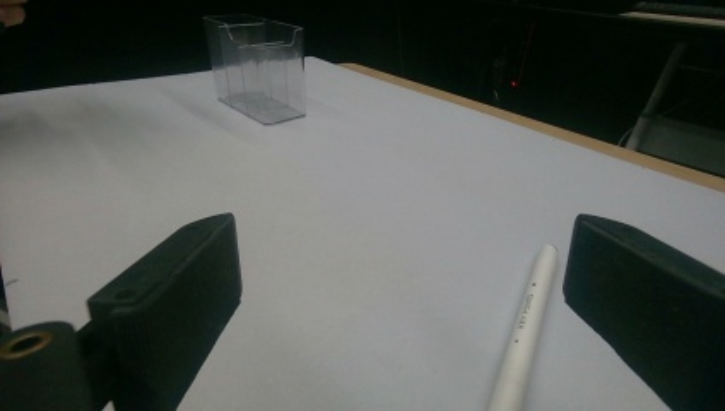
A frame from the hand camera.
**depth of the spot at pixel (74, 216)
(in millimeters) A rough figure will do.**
266

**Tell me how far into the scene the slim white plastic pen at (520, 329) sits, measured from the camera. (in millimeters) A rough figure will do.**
191

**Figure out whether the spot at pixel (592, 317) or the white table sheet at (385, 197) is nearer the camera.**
spot at pixel (592, 317)

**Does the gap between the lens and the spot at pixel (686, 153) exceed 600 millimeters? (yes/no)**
yes

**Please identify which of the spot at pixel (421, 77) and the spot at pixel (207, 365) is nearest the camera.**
spot at pixel (207, 365)

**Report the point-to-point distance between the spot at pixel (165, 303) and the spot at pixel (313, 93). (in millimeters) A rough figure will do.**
520

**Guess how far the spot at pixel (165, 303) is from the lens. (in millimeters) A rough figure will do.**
61

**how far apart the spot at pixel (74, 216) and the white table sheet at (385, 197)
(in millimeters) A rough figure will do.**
233

